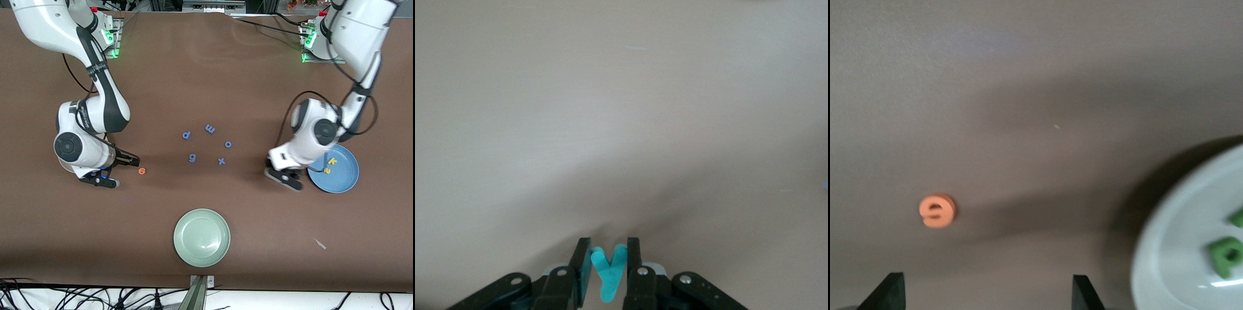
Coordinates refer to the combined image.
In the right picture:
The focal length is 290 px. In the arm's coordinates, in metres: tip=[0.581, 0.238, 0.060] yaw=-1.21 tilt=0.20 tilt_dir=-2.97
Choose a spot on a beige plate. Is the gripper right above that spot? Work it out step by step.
Beige plate: at (1177, 257)
Where the gripper would land: (998, 227)
Gap right in the picture ≈ 0.141 m
Gap up in the picture ≈ -0.023 m
Picture right, in the arm's axes = (cos(yaw), sin(yaw)) = (cos(-1.21), sin(-1.21)) = (0.353, -0.936)
Picture up, in the arm's axes = (-sin(yaw), cos(yaw)) = (0.936, 0.353)
Move = gap right × picture right + gap up × picture up = 0.141 × (0.353, -0.936) + (-0.023) × (0.936, 0.353) = (0.028, -0.140) m
Target = tip + move = (0.581, 0.238) + (0.028, -0.140) = (0.609, 0.098) m
Distance to move = √(0.028² + (-0.140)²) = 0.143 m
Lined up (within 0.02 m)? 0.143 ≥ 0.02, so no
